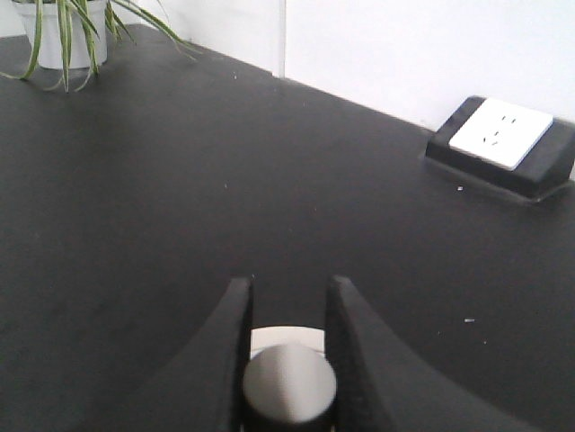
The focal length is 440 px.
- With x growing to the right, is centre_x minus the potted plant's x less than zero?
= no
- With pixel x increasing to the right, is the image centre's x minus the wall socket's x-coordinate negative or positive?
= negative
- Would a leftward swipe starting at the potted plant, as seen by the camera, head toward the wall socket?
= no
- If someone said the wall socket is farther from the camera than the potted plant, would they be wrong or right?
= wrong
